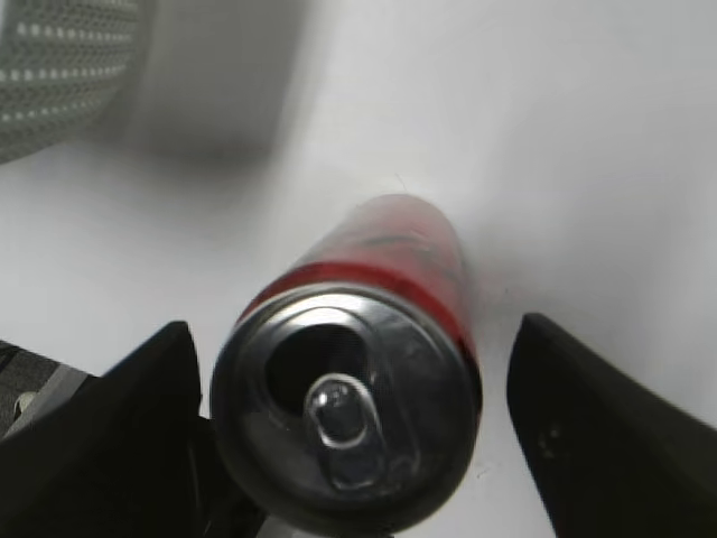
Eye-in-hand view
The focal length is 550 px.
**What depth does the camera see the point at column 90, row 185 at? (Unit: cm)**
Approximately 28.6 centimeters.

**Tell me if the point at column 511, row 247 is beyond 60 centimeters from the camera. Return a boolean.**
false

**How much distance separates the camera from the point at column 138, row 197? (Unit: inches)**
Maybe 11.1 inches.

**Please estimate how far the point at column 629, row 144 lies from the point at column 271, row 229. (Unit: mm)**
The distance is about 170 millimeters.

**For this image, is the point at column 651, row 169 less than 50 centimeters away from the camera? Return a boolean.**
true

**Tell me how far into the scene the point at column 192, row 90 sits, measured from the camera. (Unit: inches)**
The camera is 10.7 inches from the point at column 192, row 90.

